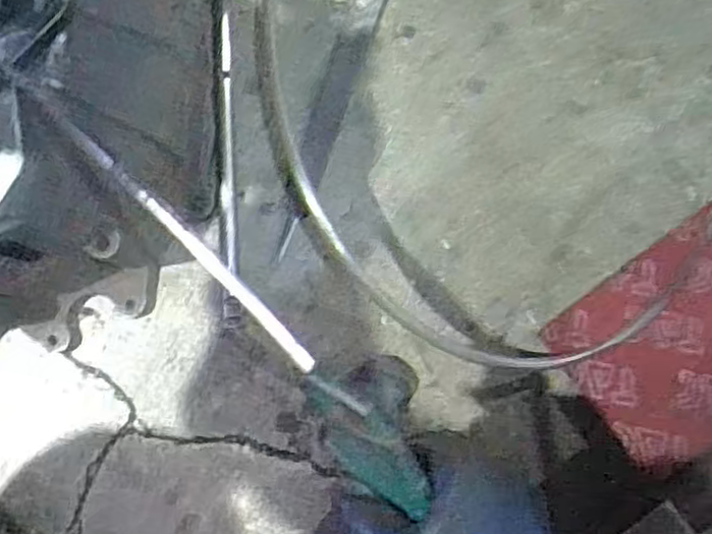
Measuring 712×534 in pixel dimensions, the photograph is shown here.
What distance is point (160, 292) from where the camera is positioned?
1.984 feet

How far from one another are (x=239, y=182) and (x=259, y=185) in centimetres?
1.7

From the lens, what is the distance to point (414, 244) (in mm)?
608

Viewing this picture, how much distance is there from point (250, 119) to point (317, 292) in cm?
16.0

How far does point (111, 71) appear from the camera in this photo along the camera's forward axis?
51.7 centimetres

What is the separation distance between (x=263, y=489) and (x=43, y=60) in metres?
0.37

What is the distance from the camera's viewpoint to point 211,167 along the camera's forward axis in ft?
1.98

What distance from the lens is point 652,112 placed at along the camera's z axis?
621 mm

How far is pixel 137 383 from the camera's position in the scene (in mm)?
599

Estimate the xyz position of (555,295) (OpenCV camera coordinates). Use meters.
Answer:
(0.166, 0.024, 0.604)

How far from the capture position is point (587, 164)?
24.38 inches

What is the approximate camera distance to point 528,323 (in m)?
0.60

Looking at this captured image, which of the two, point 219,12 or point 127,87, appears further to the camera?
point 219,12

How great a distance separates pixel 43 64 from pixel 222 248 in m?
0.21

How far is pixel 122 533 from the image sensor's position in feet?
1.93

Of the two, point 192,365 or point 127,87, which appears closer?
point 127,87

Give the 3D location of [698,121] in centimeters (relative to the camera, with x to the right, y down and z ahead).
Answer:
(28.8, -12.2, 62.1)

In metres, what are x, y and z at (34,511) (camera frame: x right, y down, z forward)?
(-0.272, 0.207, 0.588)

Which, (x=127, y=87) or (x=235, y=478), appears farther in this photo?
(x=235, y=478)

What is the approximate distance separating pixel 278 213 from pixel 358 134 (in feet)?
0.32

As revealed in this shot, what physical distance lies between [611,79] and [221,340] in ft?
1.31
